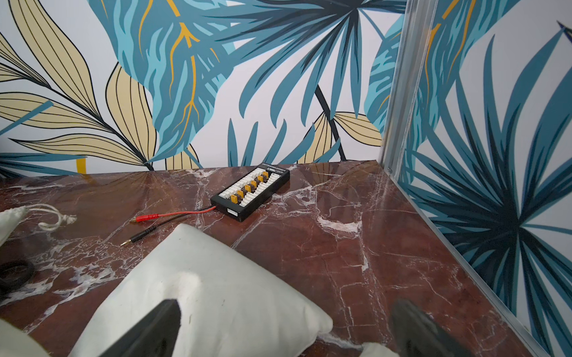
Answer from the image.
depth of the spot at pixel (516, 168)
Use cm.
26.3 cm
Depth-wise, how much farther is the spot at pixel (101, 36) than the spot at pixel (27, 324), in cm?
16.6 cm
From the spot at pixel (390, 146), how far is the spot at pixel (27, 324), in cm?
60.7 cm
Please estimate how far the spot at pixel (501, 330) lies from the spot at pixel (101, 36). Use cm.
67.5 cm
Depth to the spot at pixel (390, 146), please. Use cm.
49.9 cm
